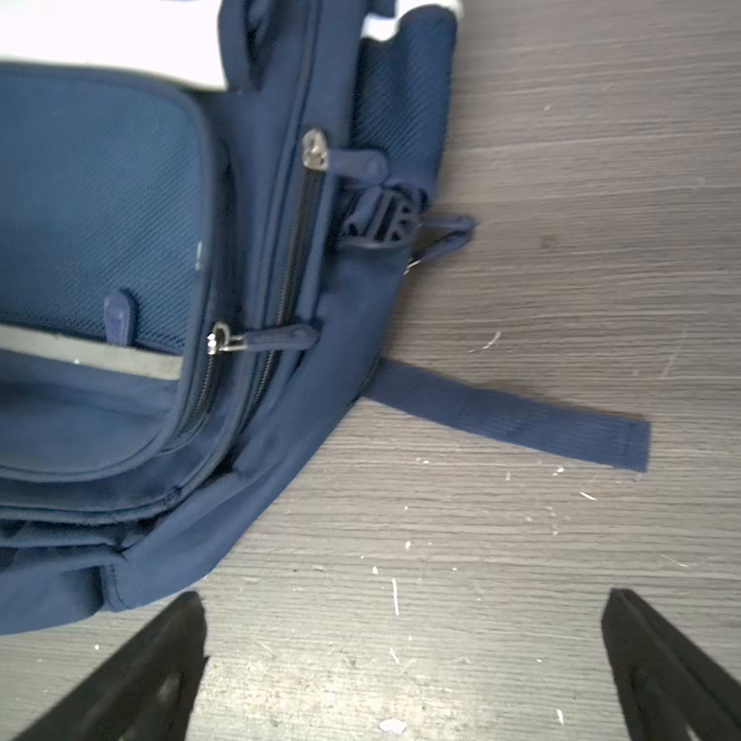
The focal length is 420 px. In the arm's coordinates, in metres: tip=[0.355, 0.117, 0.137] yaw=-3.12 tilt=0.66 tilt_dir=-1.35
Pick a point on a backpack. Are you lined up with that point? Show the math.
Backpack: at (132, 251)
Spot straight below the gripper: (456, 523)
Gap right in the picture ≈ -0.120 m
Gap up in the picture ≈ 0.106 m
Picture right, in the arm's axes = (cos(yaw), sin(yaw)) = (cos(-3.12), sin(-3.12)) = (-1.000, -0.022)
Picture up, in the arm's axes = (-sin(yaw), cos(yaw)) = (0.022, -1.000)
Move = gap right × picture right + gap up × picture up = -0.120 × (-1.000, -0.022) + 0.106 × (0.022, -1.000) = (0.122, -0.103) m
Target = tip + move = (0.355, 0.117) + (0.122, -0.103) = (0.477, 0.014) m
Distance to move = √(0.122² + (-0.103)²) = 0.160 m
Lined up (within 0.02 m)? 0.160 ≥ 0.02, so no
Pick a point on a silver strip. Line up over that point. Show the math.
Silver strip: at (132, 361)
Spot straight below the gripper: (456, 523)
Gap right in the picture ≈ -0.124 m
Gap up in the picture ≈ 0.066 m
Picture right, in the arm's axes = (cos(yaw), sin(yaw)) = (cos(-3.12), sin(-3.12)) = (-1.000, -0.022)
Picture up, in the arm's axes = (-sin(yaw), cos(yaw)) = (0.022, -1.000)
Move = gap right × picture right + gap up × picture up = -0.124 × (-1.000, -0.022) + 0.066 × (0.022, -1.000) = (0.125, -0.063) m
Target = tip + move = (0.355, 0.117) + (0.125, -0.063) = (0.480, 0.054) m
Distance to move = √(0.125² + (-0.063)²) = 0.140 m
Lined up to begin with (within 0.02 m)? 0.140 ≥ 0.02, so no
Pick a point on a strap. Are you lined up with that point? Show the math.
Strap: at (601, 438)
Spot straight below the gripper: (456, 523)
Gap right in the picture ≈ 0.073 m
Gap up in the picture ≈ 0.040 m
Picture right, in the arm's axes = (cos(yaw), sin(yaw)) = (cos(-3.12), sin(-3.12)) = (-1.000, -0.022)
Picture up, in the arm's axes = (-sin(yaw), cos(yaw)) = (0.022, -1.000)
Move = gap right × picture right + gap up × picture up = 0.073 × (-1.000, -0.022) + 0.040 × (0.022, -1.000) = (-0.072, -0.042) m
Target = tip + move = (0.355, 0.117) + (-0.072, -0.042) = (0.283, 0.075) m
Distance to move = √((-0.072)² + (-0.042)²) = 0.083 m
Lined up (within 0.02 m)? 0.083 ≥ 0.02, so no
